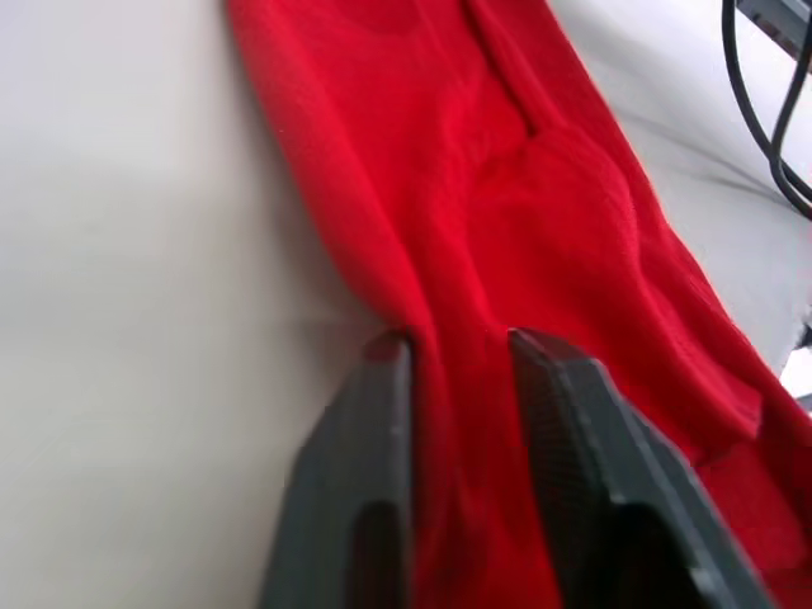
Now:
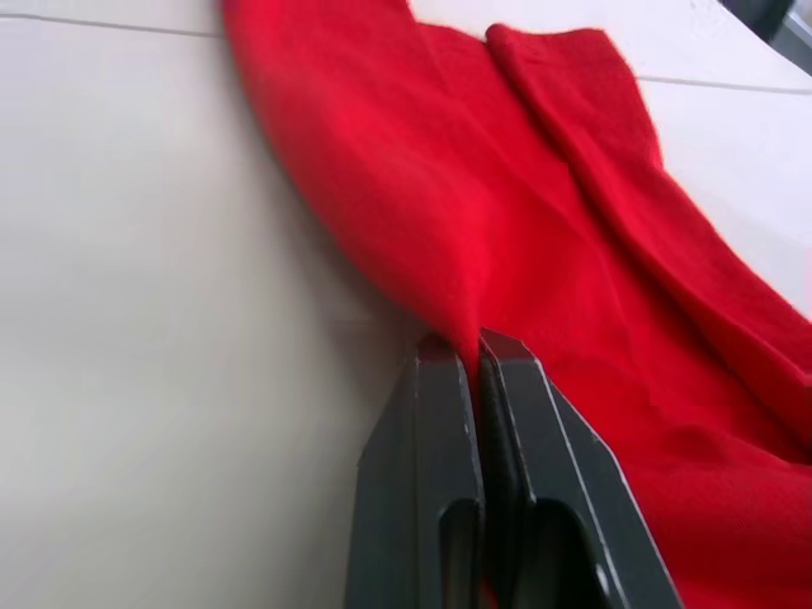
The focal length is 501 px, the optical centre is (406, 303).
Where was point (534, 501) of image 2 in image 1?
on the gripper
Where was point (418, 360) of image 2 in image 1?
on the gripper
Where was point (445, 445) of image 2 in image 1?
on the gripper
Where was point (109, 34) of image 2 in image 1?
out of view
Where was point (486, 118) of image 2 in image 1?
out of view
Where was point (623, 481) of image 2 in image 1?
on the gripper
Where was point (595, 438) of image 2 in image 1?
on the gripper
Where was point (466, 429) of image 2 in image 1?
on the gripper
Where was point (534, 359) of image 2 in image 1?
on the gripper
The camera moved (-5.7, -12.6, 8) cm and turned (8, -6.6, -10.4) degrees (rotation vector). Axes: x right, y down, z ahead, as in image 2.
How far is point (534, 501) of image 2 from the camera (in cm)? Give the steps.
Match in image 1: it moves with the camera, so can't triangulate
Depth ≈ 5.6 cm
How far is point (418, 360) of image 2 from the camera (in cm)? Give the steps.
Match in image 1: it moves with the camera, so can't triangulate
Depth ≈ 7.6 cm
